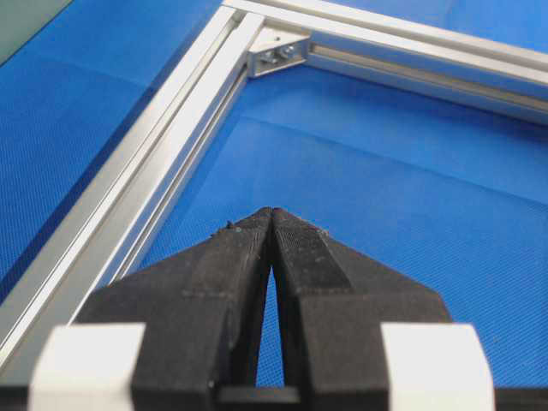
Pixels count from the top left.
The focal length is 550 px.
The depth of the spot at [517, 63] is 31 cm.
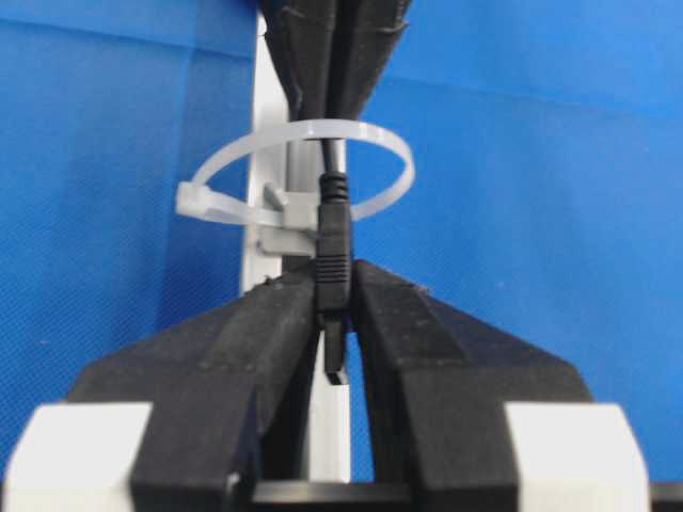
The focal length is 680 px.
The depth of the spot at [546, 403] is 7 cm.
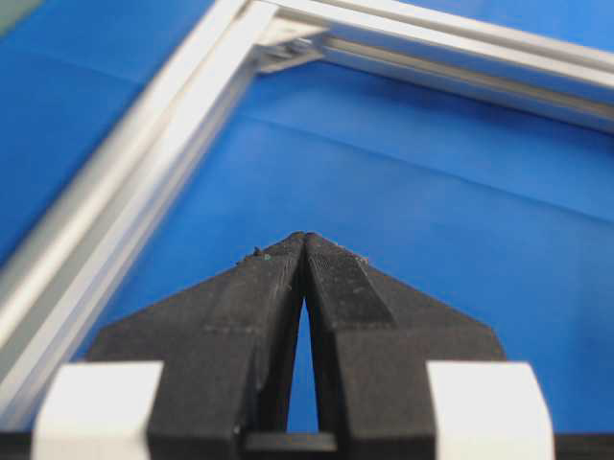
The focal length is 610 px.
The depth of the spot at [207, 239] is 26 cm.
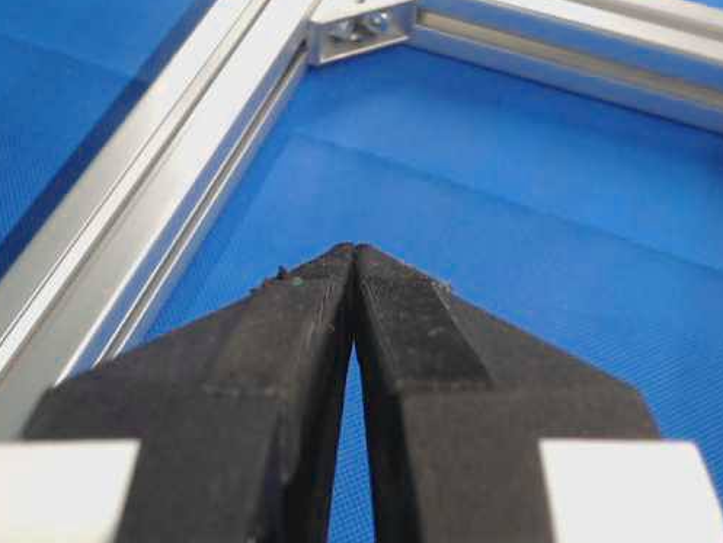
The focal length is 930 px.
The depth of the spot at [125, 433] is 7 cm.
